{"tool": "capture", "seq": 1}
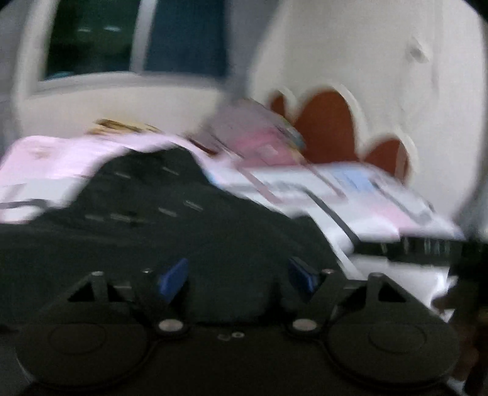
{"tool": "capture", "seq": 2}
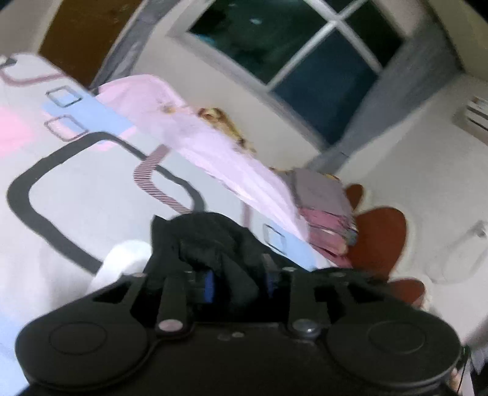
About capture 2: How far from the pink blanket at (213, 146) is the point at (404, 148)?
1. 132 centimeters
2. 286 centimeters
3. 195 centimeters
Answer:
3.
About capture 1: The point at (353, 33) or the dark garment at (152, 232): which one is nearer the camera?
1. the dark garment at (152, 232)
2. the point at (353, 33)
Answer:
1.
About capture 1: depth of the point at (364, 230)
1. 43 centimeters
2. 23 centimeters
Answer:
1.
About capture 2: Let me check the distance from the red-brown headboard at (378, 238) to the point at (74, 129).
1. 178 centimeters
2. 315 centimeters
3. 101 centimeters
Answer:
1.
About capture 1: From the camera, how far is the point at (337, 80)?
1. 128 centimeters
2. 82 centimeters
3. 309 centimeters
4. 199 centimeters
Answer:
1.
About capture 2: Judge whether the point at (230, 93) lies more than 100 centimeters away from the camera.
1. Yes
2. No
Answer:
1.
